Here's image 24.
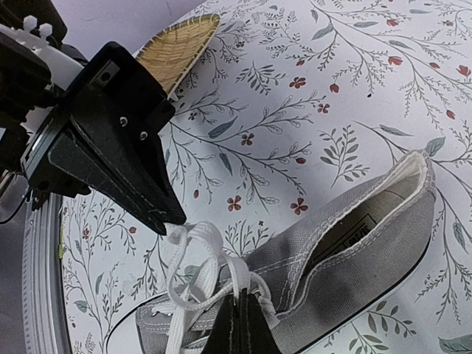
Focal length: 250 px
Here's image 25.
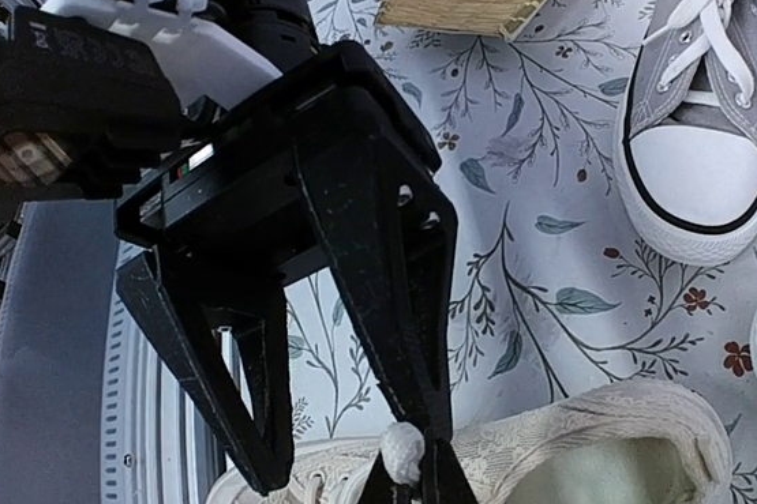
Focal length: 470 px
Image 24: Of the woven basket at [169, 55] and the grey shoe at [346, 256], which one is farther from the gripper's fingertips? woven basket
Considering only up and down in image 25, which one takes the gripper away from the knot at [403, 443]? down
